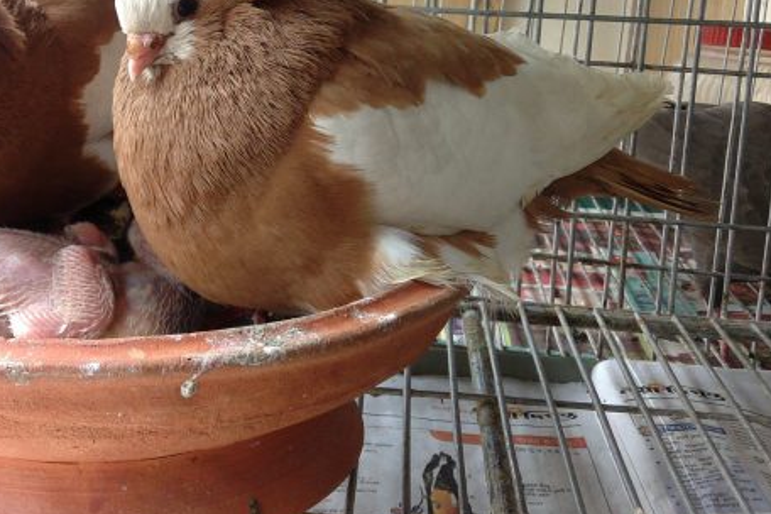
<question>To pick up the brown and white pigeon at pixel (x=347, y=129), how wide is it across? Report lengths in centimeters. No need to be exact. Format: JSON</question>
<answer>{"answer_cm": 14}</answer>
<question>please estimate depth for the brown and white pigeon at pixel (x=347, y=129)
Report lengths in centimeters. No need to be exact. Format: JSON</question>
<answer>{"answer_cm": 47}</answer>
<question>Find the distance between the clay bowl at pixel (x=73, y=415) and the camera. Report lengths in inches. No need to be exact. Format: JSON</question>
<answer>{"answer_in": 16}</answer>
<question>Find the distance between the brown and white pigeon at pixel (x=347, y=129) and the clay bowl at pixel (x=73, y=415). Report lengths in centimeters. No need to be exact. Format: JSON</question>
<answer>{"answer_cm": 16}</answer>
